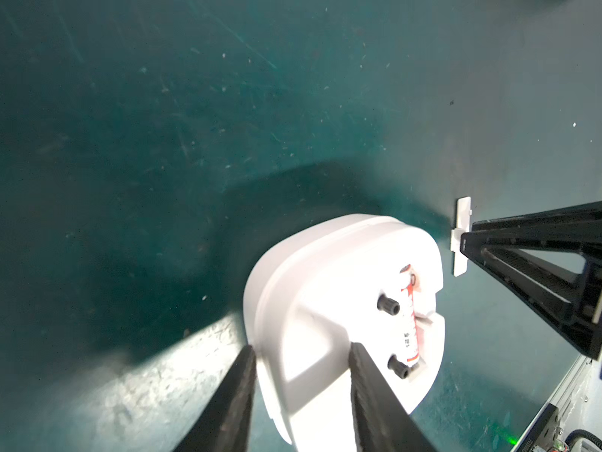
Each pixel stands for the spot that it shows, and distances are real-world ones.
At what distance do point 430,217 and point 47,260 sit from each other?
18.6cm

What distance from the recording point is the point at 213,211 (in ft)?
0.318

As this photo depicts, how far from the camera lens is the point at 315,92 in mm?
113

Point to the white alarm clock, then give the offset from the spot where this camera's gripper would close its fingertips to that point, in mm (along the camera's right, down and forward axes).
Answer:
(320, 274), offset (6, -33, -11)

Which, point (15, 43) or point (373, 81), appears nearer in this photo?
point (15, 43)

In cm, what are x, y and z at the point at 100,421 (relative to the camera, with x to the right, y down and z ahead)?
(-6.9, 6.3, 8.9)

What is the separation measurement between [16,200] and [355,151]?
12.5 cm

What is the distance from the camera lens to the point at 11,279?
72 millimetres

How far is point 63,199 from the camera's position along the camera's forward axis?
0.074m

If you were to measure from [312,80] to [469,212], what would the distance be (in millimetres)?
154

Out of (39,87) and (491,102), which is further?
(491,102)

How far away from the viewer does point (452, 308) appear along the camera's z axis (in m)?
0.197

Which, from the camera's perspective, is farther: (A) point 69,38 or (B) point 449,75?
(B) point 449,75

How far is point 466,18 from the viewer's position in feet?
0.521

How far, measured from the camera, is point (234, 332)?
4.29 inches

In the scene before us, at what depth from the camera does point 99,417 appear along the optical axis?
0.089 m

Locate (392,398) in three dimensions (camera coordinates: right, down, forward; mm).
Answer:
(26, 45, 72)

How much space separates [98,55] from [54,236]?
0.052 m
